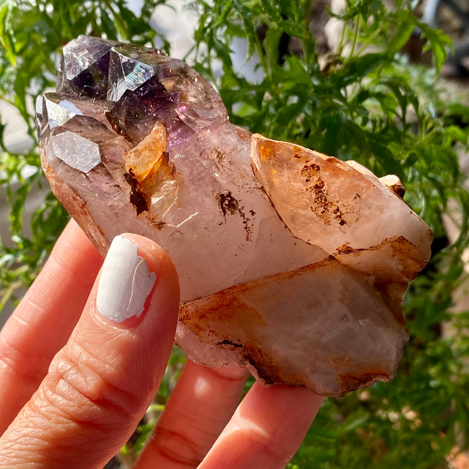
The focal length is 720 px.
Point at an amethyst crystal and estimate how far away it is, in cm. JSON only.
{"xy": [234, 221], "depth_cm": 13.9}
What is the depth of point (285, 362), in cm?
14.3
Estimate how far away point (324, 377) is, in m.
0.142
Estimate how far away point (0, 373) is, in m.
0.179
